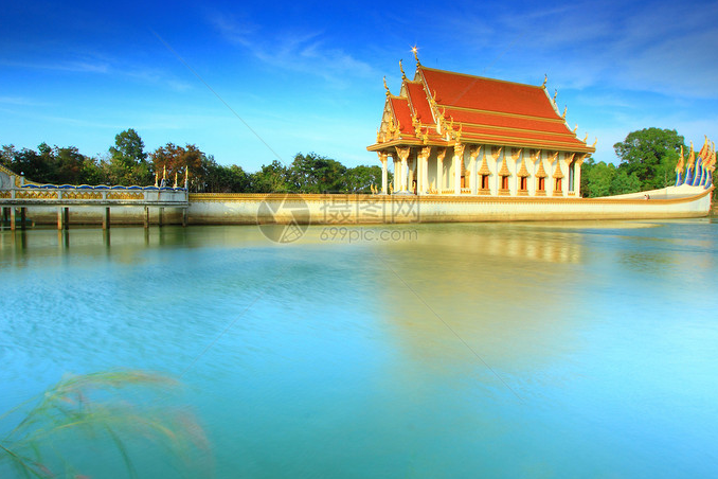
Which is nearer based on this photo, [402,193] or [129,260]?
[129,260]

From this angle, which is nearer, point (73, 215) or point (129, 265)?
point (129, 265)

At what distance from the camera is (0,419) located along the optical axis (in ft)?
11.4

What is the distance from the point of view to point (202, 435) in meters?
3.33

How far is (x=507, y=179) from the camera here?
28.8 metres

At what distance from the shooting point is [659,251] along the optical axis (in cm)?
1395

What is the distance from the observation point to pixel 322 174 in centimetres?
3435

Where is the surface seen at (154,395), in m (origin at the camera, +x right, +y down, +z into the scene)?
(-1.70, 1.29, 3.90)

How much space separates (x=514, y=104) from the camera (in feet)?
102

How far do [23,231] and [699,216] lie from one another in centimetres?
3997

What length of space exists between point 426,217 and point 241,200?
881 cm

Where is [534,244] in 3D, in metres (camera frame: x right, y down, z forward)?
(5.59, 0.13, 15.40)

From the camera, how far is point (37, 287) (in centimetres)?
771

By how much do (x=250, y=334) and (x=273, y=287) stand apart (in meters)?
2.60

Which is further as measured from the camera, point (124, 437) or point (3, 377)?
point (3, 377)

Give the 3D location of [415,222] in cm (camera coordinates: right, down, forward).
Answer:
(271, -87, 2290)

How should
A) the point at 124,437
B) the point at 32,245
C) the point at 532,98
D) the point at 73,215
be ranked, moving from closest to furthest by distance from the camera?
the point at 124,437, the point at 32,245, the point at 73,215, the point at 532,98

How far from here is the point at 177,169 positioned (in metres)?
29.6

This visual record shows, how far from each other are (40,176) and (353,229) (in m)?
19.0

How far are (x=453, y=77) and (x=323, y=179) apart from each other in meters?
11.4

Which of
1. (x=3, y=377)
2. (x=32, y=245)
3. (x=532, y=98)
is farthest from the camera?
(x=532, y=98)

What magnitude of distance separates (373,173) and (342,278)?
2958cm

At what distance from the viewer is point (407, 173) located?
85.8 ft
